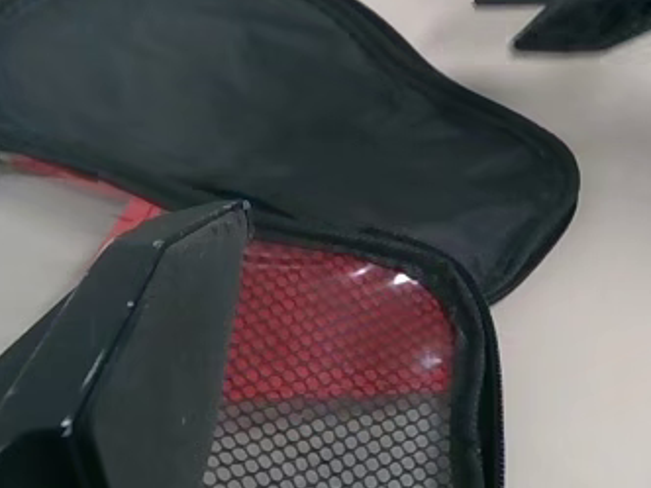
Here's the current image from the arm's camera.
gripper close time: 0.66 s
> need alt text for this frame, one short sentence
A dark gripper finger over a black zippered pouch with a mesh-patterned panel, on a pale surface.
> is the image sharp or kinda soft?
It's a bit soft overall, with fine detail smoothed out.
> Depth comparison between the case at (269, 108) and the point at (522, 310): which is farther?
Looks like the case at (269, 108).
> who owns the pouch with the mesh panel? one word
Unknown
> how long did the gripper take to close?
0.66 s
